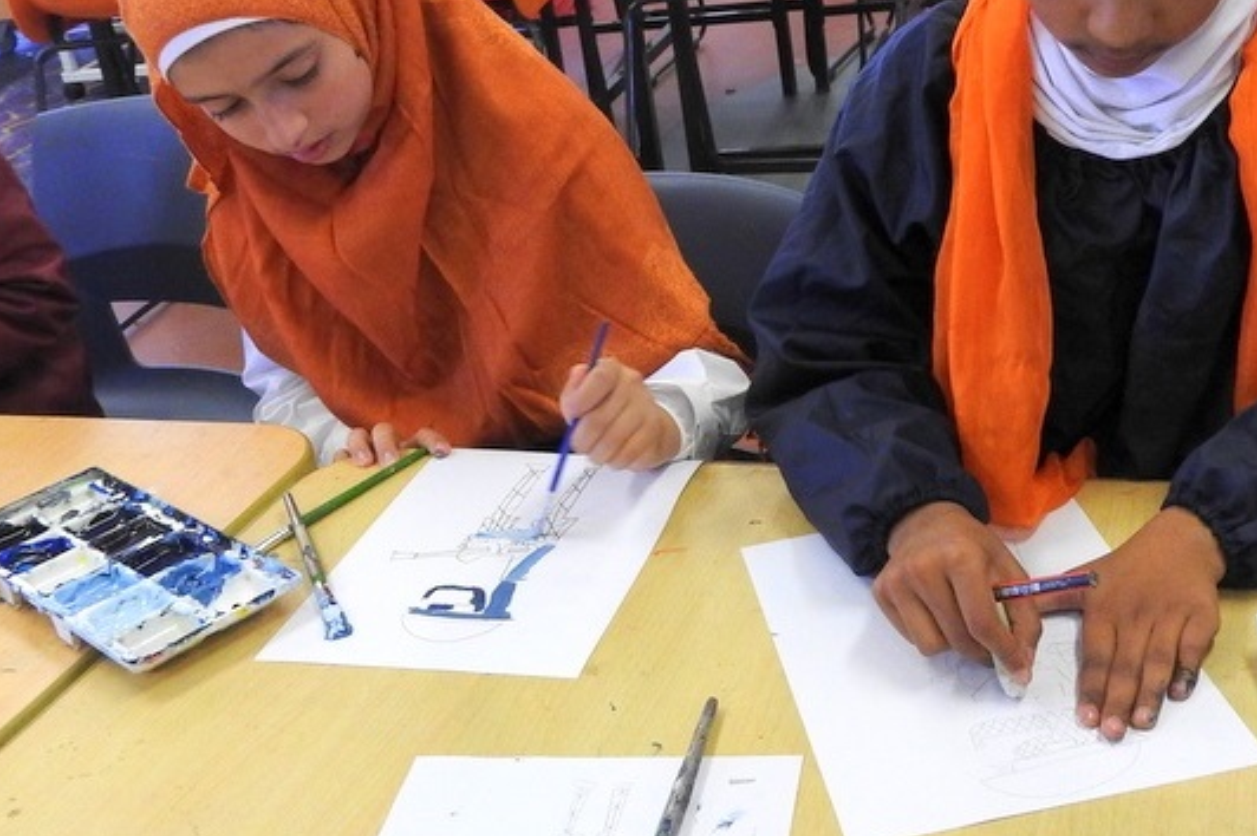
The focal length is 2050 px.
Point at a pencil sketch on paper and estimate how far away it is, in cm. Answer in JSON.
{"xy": [962, 709], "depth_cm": 102.4}
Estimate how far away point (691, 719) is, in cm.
103.5
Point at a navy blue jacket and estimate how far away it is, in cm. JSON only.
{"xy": [1161, 317], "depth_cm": 123.2}
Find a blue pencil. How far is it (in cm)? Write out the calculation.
Pixel: (565, 438)
Endpoints: (537, 532), (603, 322)
Apparent size = √((603 - 537)² + (532 - 322)²) = 220 px
Real size ≈ 13.3 cm
Distance = focal length · real size / apparent size = 2050 · 13.3 / 220 = 123.9 cm
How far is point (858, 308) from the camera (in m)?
1.259
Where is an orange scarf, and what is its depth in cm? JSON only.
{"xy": [431, 159], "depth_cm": 139.4}
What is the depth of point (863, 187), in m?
1.260
